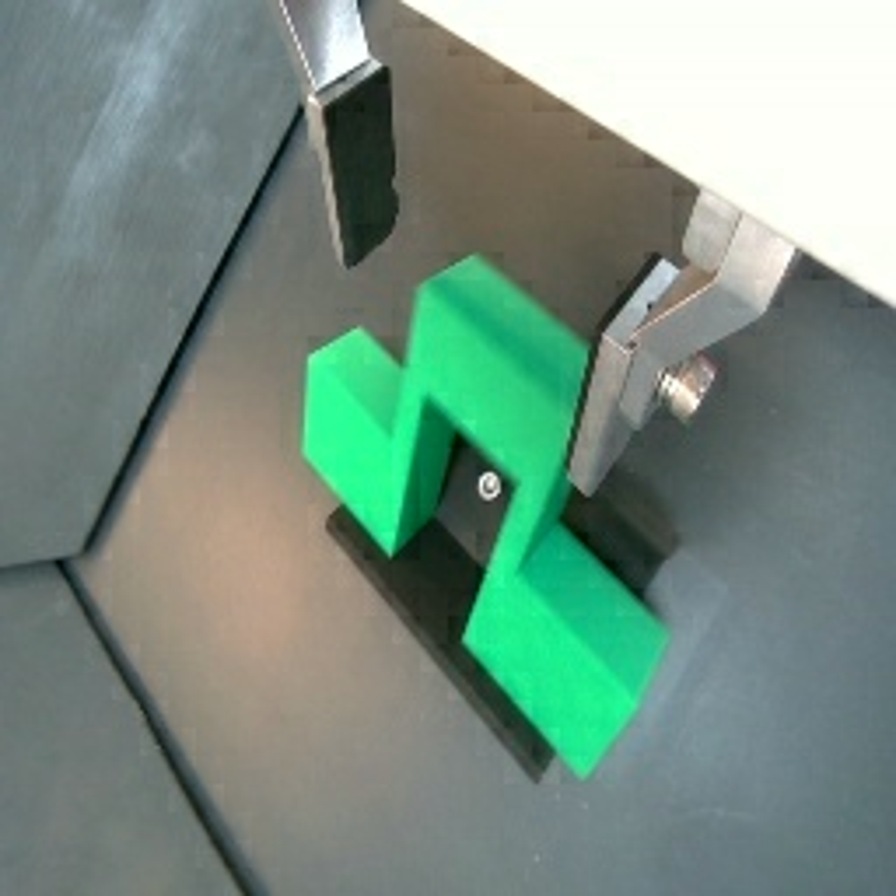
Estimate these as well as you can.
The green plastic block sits 17 centimeters from the camera.
